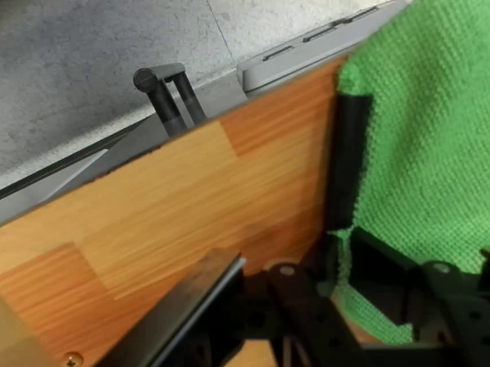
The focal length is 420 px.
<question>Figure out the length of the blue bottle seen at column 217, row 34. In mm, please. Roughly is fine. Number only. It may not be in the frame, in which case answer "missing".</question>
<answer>missing</answer>
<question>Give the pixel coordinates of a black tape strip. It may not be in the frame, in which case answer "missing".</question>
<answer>column 349, row 160</answer>
